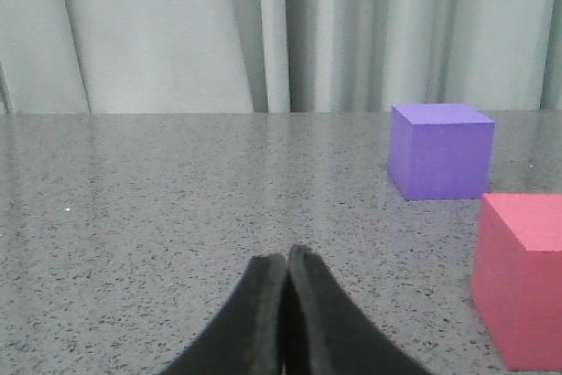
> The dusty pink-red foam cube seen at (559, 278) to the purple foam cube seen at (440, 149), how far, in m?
0.184 metres
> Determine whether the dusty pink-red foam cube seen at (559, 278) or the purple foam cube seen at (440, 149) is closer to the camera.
The dusty pink-red foam cube
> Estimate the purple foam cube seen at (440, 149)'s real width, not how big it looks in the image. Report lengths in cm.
8.1 centimetres
